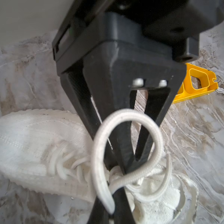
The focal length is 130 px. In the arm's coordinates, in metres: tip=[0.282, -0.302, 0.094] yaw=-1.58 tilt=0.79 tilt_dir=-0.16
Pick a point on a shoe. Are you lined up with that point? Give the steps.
Shoe: at (27, 145)
Spot straight below the gripper: (102, 175)
Gap right in the image ≈ -0.085 m
Gap up in the image ≈ 0.033 m
Image right, in the arm's axes = (cos(yaw), sin(yaw)) = (cos(-1.58), sin(-1.58)) = (-0.009, -1.000)
Image up, in the arm's axes = (-sin(yaw), cos(yaw)) = (1.000, -0.009)
Move = gap right × image right + gap up × image up = -0.085 × (-0.009, -1.000) + 0.033 × (1.000, -0.009) = (0.034, 0.085) m
New position = tip + move = (0.282, -0.302) + (0.034, 0.085) = (0.316, -0.217) m
Length of the move = √(0.034² + 0.085²) = 0.092 m
Lined up (within 0.02 m)? 0.092 ≥ 0.02, so no
